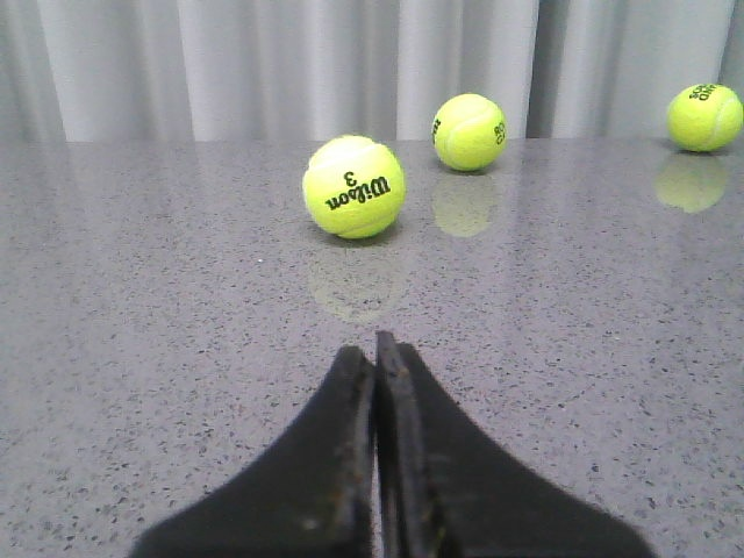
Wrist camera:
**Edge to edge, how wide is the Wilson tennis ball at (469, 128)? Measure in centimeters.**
Roughly 6.6cm

